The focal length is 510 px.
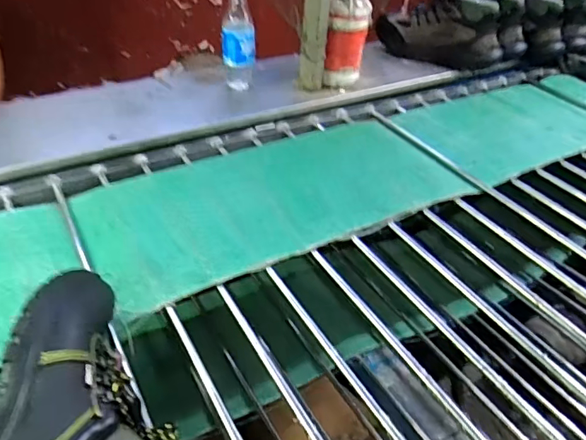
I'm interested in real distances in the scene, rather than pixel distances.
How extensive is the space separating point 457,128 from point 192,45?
1660 millimetres

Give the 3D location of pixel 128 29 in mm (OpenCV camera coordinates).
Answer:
(-708, -822, 2184)

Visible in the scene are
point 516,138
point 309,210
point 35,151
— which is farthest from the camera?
point 516,138

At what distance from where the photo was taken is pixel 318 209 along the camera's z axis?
77.6 cm

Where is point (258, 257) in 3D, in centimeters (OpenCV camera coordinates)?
(-4.6, 5.1, 68.8)

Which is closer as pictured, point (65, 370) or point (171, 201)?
point (65, 370)

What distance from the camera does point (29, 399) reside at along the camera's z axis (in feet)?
1.370

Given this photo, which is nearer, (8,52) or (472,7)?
(472,7)

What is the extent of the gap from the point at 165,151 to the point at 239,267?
1.057ft

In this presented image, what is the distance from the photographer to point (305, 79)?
103.1cm

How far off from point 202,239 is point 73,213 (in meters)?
0.205

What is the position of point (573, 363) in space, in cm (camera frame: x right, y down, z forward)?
(60.6, 31.1, 109.1)

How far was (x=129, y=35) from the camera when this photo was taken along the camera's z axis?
219.7 centimetres

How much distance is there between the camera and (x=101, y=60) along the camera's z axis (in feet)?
7.224

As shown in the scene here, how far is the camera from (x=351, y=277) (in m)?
1.152

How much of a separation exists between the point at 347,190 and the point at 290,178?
102mm

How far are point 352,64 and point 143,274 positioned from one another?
62.8 centimetres

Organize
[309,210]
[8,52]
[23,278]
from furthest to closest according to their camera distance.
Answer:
[8,52]
[309,210]
[23,278]

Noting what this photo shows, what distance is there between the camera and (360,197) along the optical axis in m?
0.797

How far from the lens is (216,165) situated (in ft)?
2.866

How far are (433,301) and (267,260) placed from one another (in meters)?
0.602

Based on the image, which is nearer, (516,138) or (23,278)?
(23,278)

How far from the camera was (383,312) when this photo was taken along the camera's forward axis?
1.068 m
